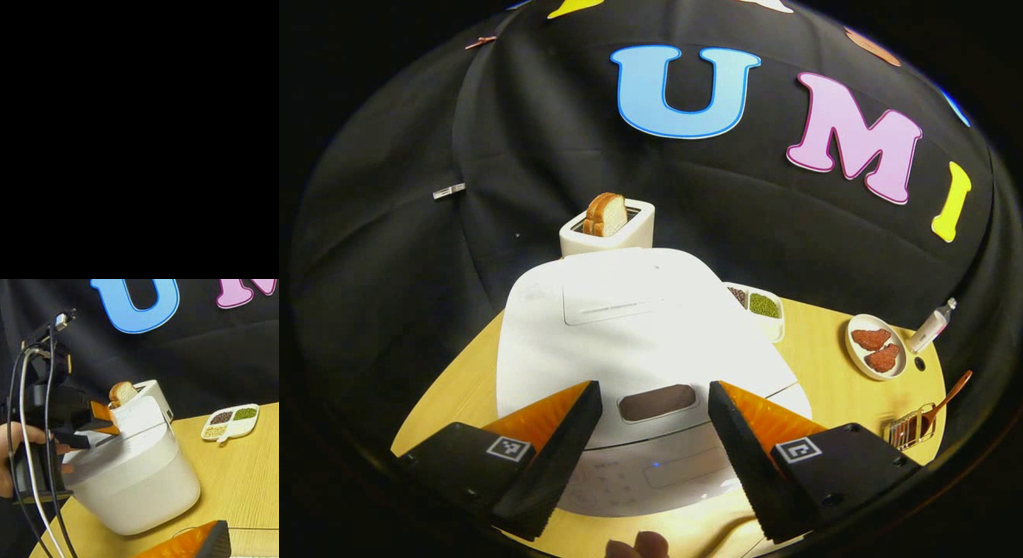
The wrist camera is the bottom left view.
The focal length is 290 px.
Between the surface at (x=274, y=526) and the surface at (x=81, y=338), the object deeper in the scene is the surface at (x=81, y=338).
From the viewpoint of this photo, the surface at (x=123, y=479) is 0.449 meters away.
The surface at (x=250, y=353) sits 0.780 meters from the camera.
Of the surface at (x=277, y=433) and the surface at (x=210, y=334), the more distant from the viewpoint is the surface at (x=210, y=334).
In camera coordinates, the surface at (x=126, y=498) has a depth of 0.463 meters.
